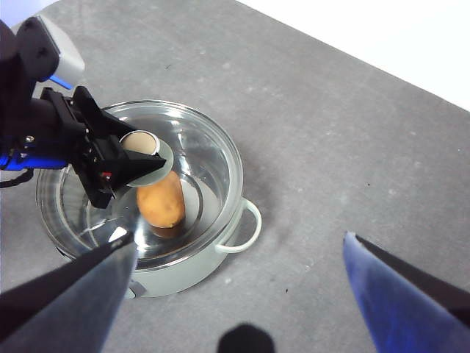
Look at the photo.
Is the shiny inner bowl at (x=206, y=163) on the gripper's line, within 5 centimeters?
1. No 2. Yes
1
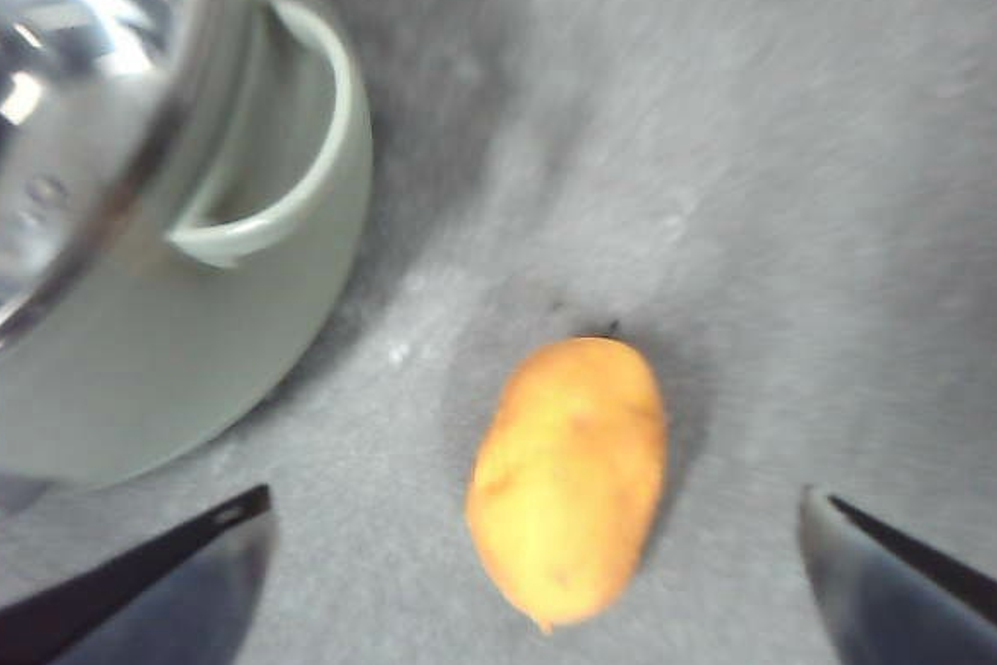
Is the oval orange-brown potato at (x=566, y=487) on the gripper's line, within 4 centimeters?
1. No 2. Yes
1
